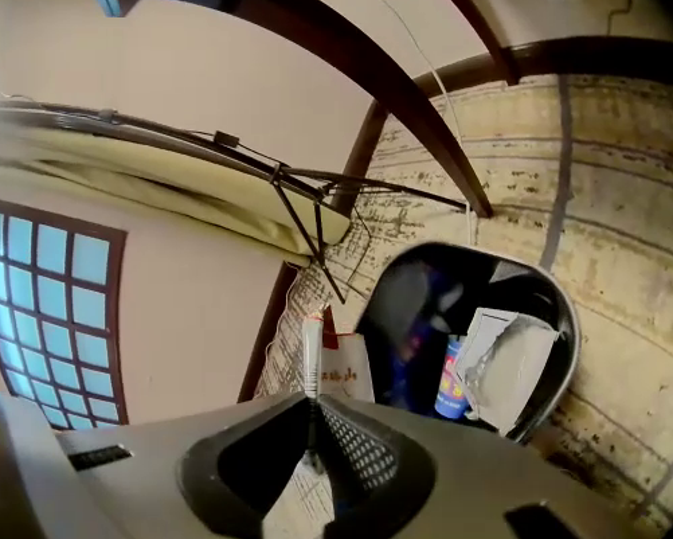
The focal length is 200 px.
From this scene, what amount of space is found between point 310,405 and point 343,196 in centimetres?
84.8

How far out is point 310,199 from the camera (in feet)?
2.423

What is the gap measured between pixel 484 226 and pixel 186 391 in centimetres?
168.0

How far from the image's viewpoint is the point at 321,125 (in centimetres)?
77.3

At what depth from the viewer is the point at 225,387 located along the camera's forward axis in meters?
1.111

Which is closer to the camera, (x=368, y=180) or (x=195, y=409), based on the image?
(x=368, y=180)

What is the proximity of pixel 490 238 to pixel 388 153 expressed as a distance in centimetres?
56.8

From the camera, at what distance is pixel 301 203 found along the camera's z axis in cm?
72.2

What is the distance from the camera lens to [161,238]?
0.751 metres

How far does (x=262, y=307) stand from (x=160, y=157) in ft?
2.883

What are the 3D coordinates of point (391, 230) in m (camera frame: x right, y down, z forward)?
(0.180, -0.128, 0.660)

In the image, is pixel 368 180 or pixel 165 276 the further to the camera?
pixel 165 276

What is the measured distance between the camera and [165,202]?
0.616 metres

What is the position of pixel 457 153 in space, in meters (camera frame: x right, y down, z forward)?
(0.202, -0.194, 0.298)

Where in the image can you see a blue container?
(450,378)

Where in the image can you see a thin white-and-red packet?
[313,358]

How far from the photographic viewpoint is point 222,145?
387 millimetres

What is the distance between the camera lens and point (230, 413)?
0.071 m

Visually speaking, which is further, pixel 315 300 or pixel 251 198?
pixel 315 300
